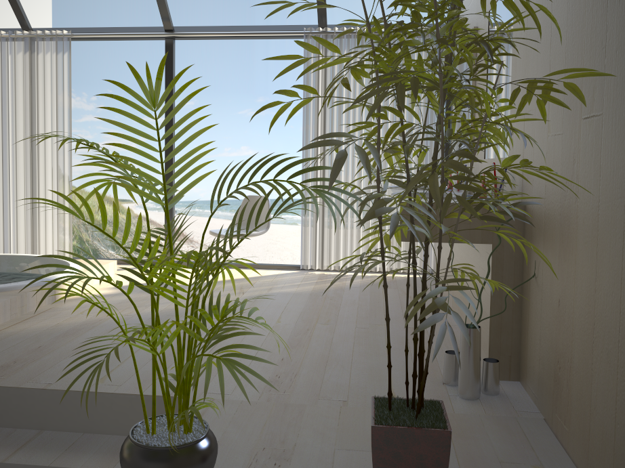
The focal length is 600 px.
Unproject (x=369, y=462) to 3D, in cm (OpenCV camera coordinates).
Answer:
(18, 71, 192)

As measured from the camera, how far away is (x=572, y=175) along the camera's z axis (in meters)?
1.98

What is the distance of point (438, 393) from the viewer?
2.50 metres

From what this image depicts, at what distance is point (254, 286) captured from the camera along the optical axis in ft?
15.2

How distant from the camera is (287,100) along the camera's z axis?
605 inches

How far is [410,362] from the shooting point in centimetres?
290

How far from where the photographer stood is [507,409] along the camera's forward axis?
236 centimetres

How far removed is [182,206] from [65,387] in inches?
518

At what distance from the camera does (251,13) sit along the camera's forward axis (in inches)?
595

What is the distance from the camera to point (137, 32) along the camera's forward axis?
5154mm

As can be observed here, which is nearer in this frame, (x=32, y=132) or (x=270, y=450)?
(x=270, y=450)

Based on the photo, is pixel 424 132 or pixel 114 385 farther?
pixel 114 385

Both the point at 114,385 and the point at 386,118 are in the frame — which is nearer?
the point at 386,118

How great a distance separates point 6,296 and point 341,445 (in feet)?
8.08

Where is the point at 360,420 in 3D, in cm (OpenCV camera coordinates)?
(18, 68, 223)

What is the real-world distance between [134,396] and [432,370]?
131 cm

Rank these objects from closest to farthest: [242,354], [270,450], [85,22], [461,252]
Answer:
[242,354] → [270,450] → [461,252] → [85,22]

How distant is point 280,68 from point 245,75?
93 cm

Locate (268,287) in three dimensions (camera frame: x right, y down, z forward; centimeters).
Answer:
(-33, 41, 459)

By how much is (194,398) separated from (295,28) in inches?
164

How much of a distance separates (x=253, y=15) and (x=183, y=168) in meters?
14.7

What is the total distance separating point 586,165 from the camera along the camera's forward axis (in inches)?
72.8

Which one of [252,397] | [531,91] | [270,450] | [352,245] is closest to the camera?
[531,91]
